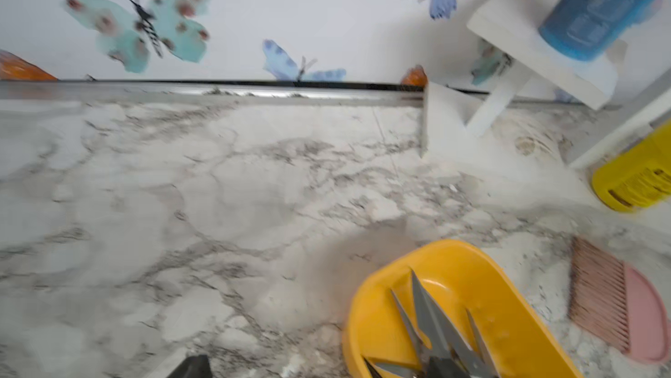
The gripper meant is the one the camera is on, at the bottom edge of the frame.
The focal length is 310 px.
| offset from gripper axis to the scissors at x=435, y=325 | 10.9 cm right and 13.6 cm down |
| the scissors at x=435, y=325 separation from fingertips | 22.4 cm |
